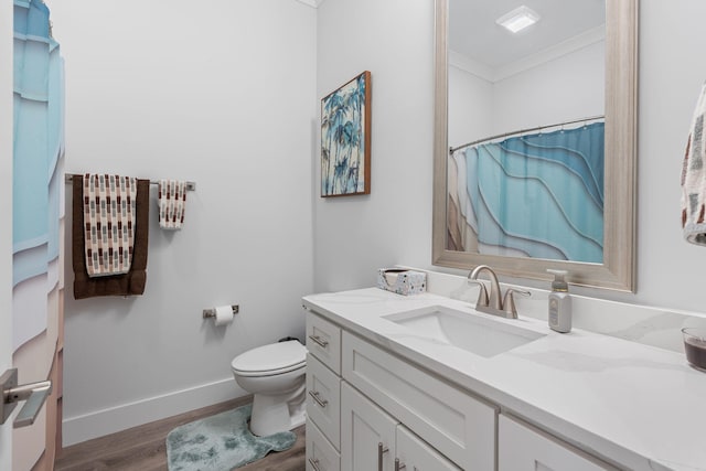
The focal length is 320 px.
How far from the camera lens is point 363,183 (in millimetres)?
1796

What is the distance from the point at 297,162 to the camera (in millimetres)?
2299

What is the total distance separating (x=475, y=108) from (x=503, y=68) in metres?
0.16

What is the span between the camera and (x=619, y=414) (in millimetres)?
507

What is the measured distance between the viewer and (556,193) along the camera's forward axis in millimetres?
1017

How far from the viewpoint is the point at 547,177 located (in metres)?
1.04

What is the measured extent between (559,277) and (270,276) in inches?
69.0

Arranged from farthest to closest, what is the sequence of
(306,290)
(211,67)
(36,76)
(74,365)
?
(306,290) → (211,67) → (74,365) → (36,76)

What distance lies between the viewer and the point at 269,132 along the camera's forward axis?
2.18 meters

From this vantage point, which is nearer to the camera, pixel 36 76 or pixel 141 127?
pixel 36 76

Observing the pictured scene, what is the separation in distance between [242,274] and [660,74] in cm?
210

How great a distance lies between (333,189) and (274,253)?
0.62m

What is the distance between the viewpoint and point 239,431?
1725 mm

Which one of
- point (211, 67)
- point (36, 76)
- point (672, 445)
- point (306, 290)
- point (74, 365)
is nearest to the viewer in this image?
point (672, 445)

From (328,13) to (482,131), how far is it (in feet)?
5.31

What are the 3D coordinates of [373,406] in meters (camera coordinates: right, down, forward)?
(0.06, 0.50, 0.92)

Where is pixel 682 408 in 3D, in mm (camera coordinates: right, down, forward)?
(537, 282, 520)

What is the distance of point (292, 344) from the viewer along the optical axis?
77.7 inches

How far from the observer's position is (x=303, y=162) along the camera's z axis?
91.5 inches

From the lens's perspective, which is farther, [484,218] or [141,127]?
[141,127]

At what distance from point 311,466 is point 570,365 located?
1114mm

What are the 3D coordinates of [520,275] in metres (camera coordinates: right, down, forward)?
(0.57, 0.14, 1.09)

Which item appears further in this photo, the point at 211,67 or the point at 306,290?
the point at 306,290
